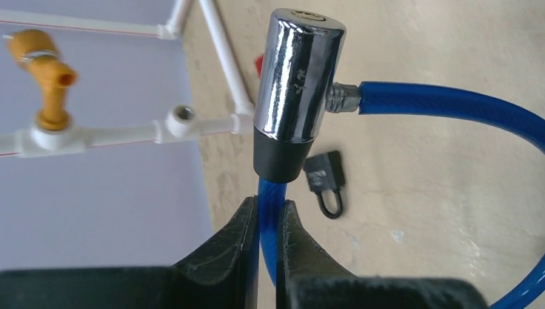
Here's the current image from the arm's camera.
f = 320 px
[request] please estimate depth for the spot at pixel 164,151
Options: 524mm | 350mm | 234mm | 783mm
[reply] 783mm
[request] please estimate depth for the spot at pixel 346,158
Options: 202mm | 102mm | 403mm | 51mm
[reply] 403mm
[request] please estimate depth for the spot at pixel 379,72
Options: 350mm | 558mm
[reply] 350mm
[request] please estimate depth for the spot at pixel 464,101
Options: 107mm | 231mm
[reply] 107mm
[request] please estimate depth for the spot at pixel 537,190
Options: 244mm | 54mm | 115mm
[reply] 244mm
